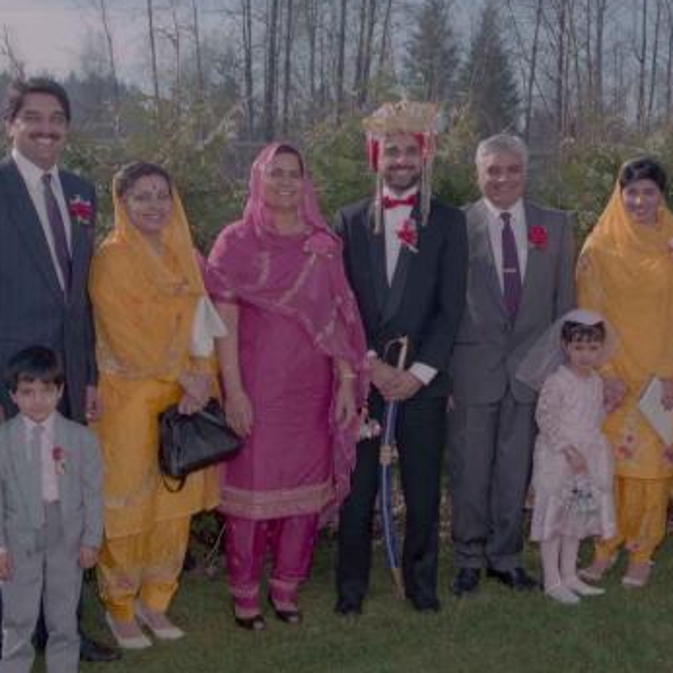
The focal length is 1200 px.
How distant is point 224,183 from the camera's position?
6.24m

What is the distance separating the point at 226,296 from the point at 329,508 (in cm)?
111

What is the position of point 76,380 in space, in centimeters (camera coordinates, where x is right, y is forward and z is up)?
(-100, 467, -17)

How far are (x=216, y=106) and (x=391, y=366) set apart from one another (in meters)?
1.92

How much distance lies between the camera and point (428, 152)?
528 centimetres

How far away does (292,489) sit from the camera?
517 cm

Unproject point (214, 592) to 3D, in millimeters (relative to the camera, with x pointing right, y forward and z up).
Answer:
(-581, 5809, -1226)

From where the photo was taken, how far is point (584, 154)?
715 cm

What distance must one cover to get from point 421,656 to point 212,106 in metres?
3.00

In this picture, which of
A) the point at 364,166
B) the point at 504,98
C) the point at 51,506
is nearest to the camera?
the point at 51,506

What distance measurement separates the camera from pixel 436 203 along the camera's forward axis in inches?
212

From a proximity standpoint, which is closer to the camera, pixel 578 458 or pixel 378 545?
pixel 578 458

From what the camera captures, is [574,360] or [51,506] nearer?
[51,506]

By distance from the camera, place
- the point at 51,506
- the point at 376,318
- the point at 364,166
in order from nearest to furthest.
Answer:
1. the point at 51,506
2. the point at 376,318
3. the point at 364,166

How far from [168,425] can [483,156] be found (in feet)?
6.21

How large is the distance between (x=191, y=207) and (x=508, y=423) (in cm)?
193

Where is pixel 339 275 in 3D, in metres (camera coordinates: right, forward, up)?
(0.01, 5.11, 0.26)

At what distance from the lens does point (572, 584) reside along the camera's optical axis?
5619 millimetres

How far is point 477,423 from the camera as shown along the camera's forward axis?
220 inches

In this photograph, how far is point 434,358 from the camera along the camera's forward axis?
5270 mm

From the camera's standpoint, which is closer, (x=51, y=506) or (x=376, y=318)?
(x=51, y=506)

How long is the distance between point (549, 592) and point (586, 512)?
16.1 inches

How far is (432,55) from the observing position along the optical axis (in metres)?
30.0
